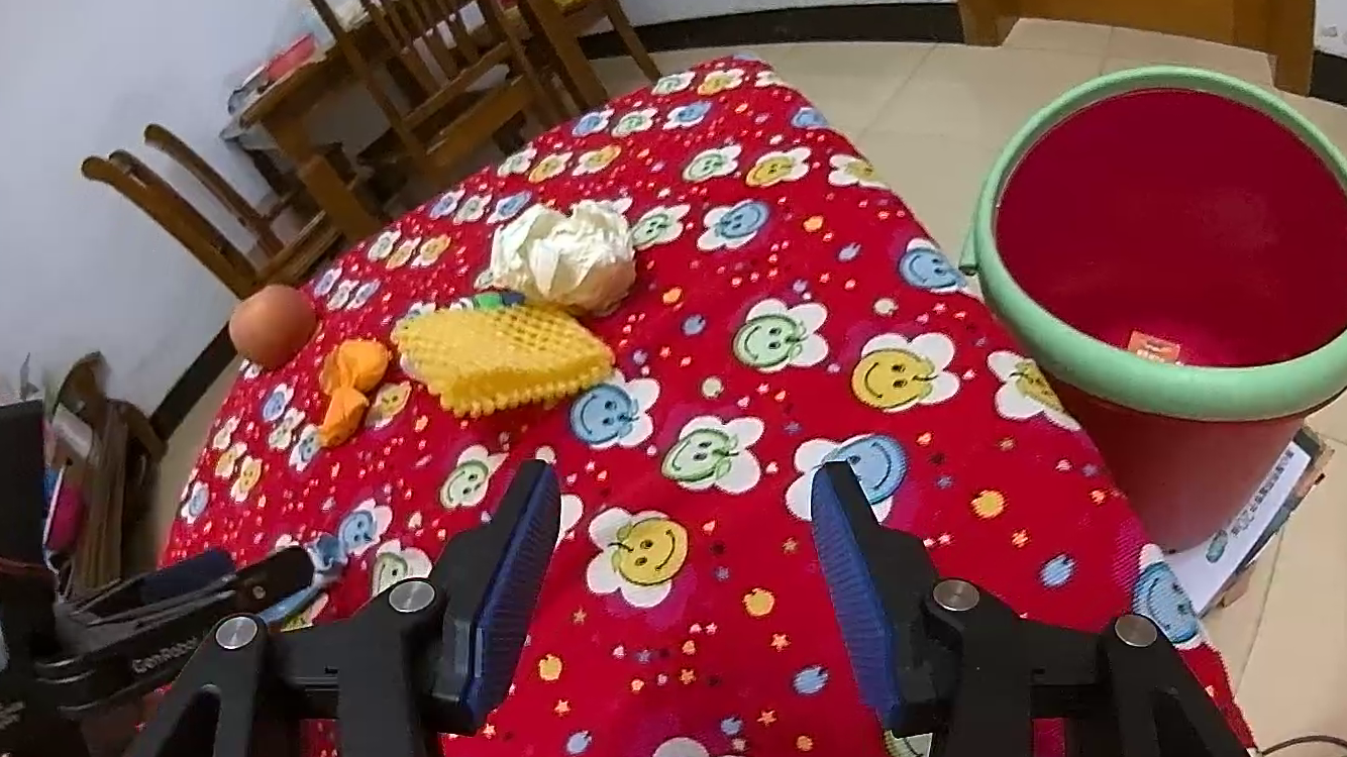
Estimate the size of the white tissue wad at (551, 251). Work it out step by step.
Real size ≈ 6.7 cm
Opposite edges: (492, 244), (634, 262)
Size in the image = √((634 − 492)² + (262 − 244)²) = 143 px
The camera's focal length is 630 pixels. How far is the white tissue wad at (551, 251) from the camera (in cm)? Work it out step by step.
Depth = focal length × real size ÷ size in the image = 630 × 6.7 ÷ 143 = 29.5 cm
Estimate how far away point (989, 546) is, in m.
0.15
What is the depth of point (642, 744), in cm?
15.1
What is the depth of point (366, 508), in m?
0.28
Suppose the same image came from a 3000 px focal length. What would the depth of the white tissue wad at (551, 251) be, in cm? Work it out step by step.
Depth = focal length × real size ÷ size in the image = 3000 × 6.7 ÷ 143 = 140.6 cm
